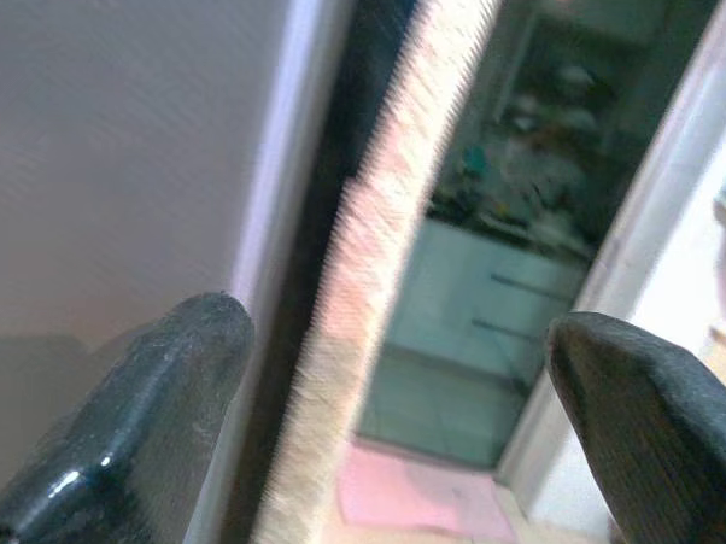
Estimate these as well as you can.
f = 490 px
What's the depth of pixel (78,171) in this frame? The camera sees pixel (78,171) at a depth of 0.120 m.
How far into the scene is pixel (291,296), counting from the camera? The z-distance from the camera to pixel (291,296) is 0.138 m.
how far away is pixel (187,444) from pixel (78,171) From pixel (78,171) to pixel (187,444) it is 0.083 m.
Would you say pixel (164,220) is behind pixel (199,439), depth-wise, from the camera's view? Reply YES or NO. YES
